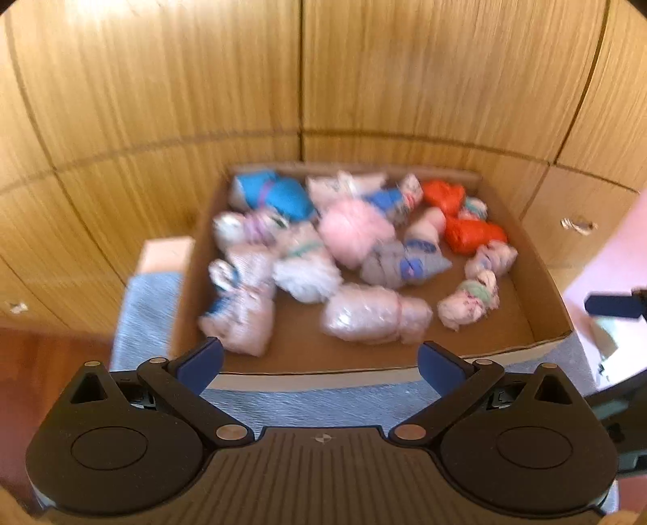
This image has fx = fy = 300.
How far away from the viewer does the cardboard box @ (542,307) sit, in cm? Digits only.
23.4

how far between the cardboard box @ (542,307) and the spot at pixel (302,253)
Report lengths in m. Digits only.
0.231

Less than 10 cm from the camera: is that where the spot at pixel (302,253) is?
no

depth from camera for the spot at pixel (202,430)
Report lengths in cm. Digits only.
5.8

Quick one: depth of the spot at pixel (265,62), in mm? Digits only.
214

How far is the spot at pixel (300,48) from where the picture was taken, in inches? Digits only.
8.2

